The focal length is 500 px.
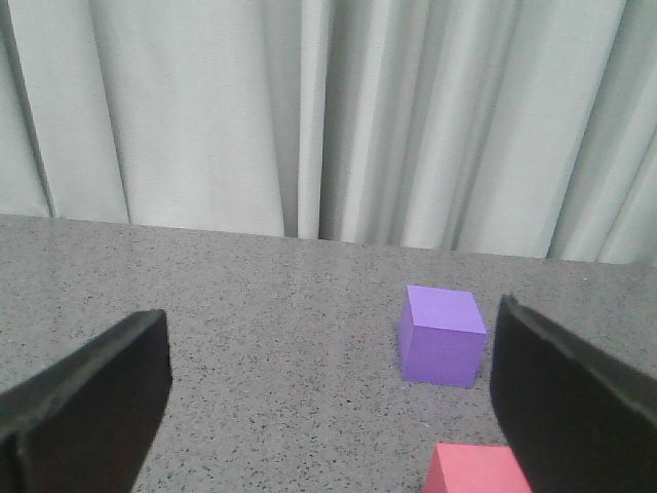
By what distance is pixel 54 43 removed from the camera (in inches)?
21.13

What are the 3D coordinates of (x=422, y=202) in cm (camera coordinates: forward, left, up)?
(64.6, -12.0, 2.7)

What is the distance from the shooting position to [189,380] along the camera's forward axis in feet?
1.373

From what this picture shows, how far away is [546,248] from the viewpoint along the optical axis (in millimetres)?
673

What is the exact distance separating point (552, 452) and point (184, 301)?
1.540 feet

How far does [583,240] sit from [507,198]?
0.387ft

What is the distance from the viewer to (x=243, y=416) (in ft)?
1.280

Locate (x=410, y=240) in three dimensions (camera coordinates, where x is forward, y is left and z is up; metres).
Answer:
(0.672, -0.108, -0.023)

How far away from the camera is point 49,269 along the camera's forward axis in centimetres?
54.1

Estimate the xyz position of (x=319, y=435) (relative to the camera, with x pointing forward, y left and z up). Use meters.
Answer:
(0.380, 0.007, -0.159)

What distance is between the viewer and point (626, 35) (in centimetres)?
57.6

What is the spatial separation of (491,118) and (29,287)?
0.557 meters

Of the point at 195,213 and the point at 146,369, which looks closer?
the point at 146,369

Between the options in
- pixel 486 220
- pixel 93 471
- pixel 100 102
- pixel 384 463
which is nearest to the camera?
pixel 93 471

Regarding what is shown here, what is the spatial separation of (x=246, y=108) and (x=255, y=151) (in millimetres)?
52

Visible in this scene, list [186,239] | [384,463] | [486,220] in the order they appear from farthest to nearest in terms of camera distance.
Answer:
[486,220]
[186,239]
[384,463]

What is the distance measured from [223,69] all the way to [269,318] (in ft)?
0.930

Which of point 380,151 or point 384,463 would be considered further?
point 380,151

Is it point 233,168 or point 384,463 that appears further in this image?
point 233,168

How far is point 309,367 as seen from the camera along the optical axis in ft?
1.461

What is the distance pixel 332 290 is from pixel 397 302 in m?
0.073

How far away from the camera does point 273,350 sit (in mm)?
460

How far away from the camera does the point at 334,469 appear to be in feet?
1.169
